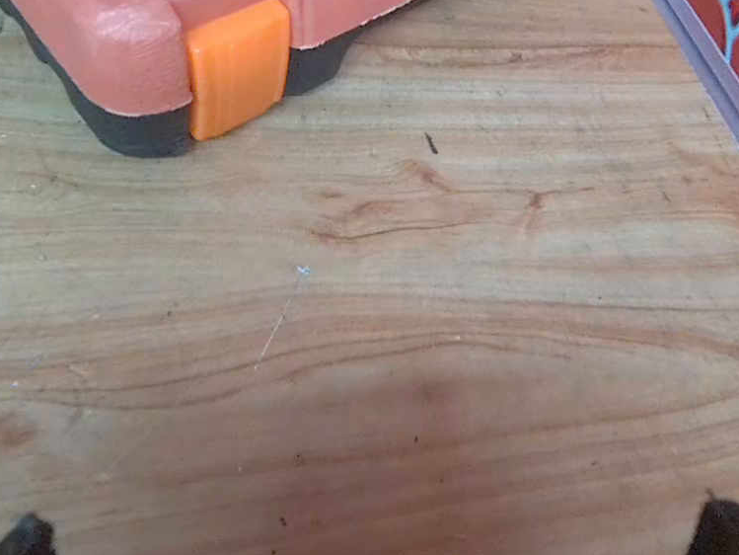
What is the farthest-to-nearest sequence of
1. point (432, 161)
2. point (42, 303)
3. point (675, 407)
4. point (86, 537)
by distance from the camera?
point (432, 161)
point (675, 407)
point (42, 303)
point (86, 537)

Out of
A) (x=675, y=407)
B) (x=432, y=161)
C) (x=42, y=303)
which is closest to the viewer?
(x=42, y=303)

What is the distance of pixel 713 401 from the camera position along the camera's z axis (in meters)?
0.211

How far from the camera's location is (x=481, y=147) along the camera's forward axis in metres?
0.246

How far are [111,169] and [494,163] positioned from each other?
0.134 meters

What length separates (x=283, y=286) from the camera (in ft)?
0.666

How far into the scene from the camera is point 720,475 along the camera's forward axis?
200 millimetres

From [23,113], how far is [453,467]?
0.170 metres

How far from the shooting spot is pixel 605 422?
0.201 metres

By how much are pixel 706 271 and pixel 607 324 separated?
50mm

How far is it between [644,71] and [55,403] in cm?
25.9

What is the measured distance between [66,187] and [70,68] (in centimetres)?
3.7

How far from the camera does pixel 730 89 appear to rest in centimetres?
37.1

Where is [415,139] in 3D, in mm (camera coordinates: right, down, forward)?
(17, -49, 242)

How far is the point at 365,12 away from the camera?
0.218 metres

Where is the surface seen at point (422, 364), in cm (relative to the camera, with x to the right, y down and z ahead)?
(1.6, 2.2, 19.9)

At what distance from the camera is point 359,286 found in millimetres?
208

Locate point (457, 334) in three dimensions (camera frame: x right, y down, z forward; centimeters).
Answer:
(2.7, 1.4, 20.6)

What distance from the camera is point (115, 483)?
0.169m

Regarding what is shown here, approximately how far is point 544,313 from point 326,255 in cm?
7.2

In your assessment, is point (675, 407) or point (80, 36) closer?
point (80, 36)

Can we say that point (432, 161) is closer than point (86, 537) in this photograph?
No
